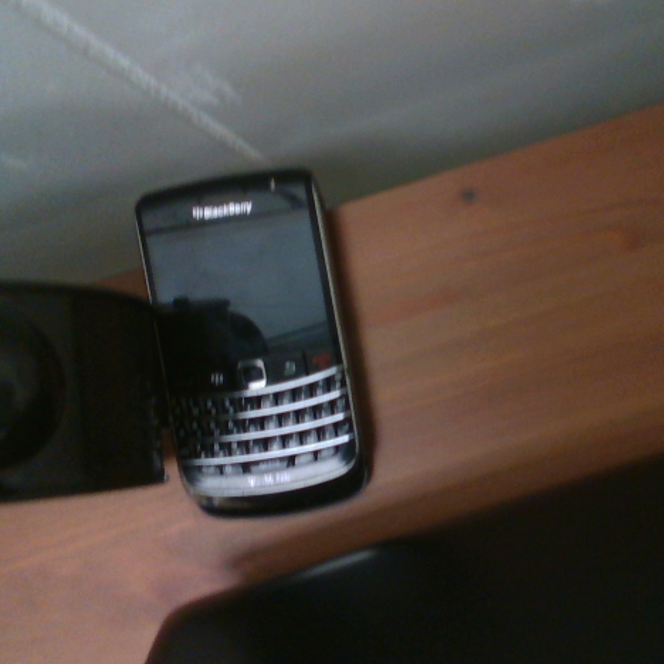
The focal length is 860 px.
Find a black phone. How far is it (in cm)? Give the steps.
Position in the image: (241, 284)
Endpoints: (224, 179), (281, 507)
Apparent span = √((281 - 224)² + (507 - 179)²) = 333 px
True span ≈ 10.9 cm
Distance from the camera = focal length · true span / apparent span = 860 · 10.9 / 333 = 28.2 cm
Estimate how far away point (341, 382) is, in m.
0.279
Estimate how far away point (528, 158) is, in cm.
28.6
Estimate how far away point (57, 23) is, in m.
0.194
